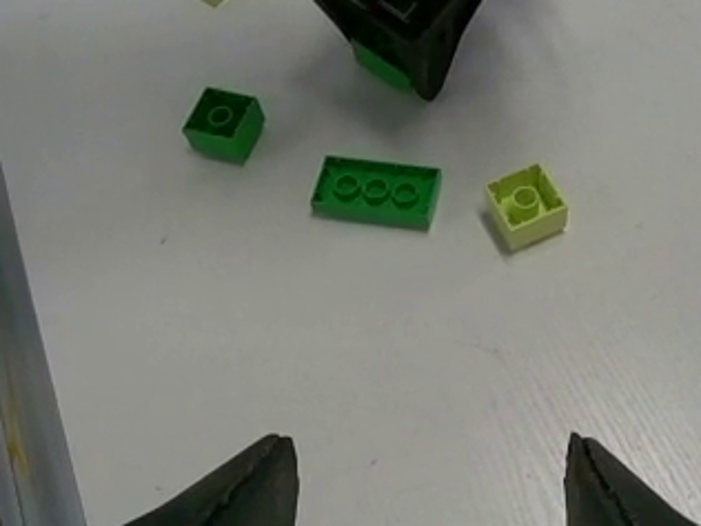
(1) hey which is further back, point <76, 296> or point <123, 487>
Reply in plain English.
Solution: In terms of distance to the camera, between point <76, 296> and point <123, 487> the larger belongs to point <76, 296>.
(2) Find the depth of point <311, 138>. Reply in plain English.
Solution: The distance from the camera to point <311, 138> comes out to 0.506 m.
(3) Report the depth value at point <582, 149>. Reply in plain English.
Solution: Relative to the camera, point <582, 149> sits at a depth of 0.468 m.
